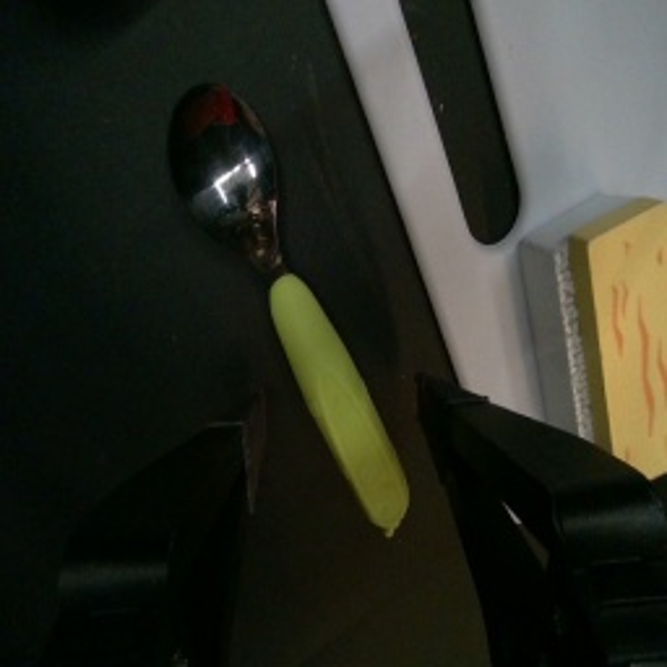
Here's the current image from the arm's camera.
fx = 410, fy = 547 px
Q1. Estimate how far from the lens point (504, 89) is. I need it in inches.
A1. Its depth is about 5.5 inches.

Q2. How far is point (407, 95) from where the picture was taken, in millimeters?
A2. It's about 136 millimeters away.

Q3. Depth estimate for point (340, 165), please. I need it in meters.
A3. That's 0.140 meters.

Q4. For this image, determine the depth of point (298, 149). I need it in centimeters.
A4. Its depth is about 13.7 centimeters.

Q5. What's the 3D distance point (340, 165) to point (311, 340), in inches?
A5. 1.8 inches or so.

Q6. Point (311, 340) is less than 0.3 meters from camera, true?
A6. yep

